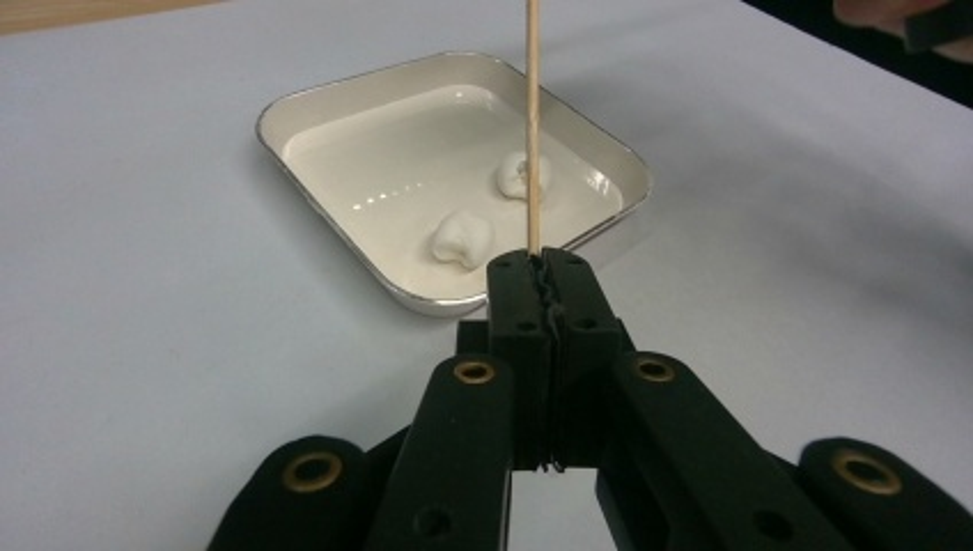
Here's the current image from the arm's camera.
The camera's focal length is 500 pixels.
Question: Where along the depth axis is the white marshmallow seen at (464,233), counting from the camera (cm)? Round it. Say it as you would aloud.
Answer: Twenty-one centimetres.

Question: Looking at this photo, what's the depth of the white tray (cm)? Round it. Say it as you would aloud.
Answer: Twenty-six centimetres.

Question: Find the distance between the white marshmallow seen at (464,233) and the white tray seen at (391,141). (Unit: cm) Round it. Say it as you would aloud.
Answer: Eight centimetres.

